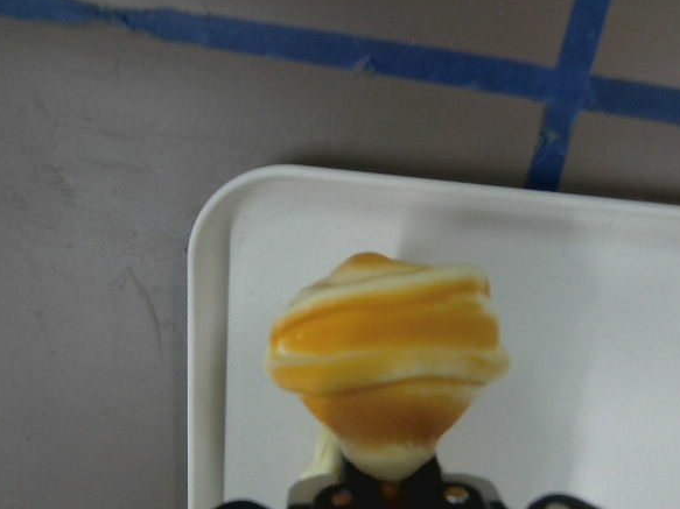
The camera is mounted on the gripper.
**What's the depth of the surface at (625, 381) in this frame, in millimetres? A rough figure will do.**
approximately 183 millimetres

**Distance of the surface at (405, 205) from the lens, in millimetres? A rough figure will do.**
approximately 176 millimetres

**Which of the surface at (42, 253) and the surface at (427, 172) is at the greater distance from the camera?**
the surface at (42, 253)

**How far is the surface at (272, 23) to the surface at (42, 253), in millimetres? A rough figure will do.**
approximately 120 millimetres

